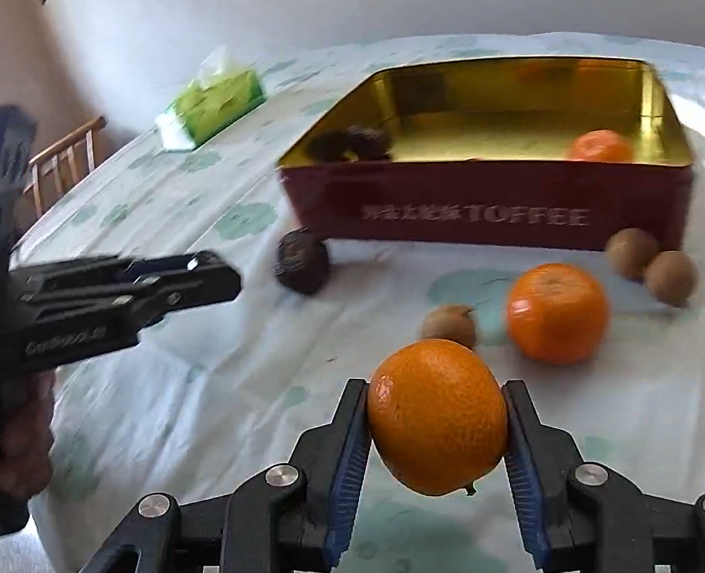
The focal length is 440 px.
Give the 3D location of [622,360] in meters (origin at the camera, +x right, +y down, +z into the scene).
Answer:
(0.105, 0.030, 0.147)

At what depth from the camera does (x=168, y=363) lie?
0.774 ft

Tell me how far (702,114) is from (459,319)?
301mm

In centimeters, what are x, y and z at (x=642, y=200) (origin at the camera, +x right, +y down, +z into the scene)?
(12.8, -3.9, 16.2)

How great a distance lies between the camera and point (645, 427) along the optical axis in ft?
0.409

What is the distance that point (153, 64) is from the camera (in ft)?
4.546

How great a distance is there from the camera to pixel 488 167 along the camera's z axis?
0.188m

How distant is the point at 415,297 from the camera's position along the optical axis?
210 mm

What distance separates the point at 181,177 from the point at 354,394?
16.55 inches

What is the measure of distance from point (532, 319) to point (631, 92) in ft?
0.815

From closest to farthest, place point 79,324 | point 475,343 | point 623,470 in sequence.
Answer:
point 623,470 → point 79,324 → point 475,343

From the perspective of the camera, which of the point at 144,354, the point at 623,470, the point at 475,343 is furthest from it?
the point at 144,354

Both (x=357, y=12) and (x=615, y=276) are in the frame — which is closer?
(x=615, y=276)

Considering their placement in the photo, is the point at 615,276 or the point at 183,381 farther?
the point at 183,381

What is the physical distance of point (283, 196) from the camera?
33.3cm

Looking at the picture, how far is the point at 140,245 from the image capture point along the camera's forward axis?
0.366m

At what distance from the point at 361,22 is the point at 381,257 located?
29.83 inches

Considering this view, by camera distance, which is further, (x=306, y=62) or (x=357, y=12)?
(x=357, y=12)

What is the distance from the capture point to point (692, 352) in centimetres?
13.5

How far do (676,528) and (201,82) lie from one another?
60.8cm

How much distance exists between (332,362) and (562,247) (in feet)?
0.415

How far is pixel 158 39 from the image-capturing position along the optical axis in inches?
49.63

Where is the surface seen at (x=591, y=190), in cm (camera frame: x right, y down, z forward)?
(10.6, -4.4, 17.1)
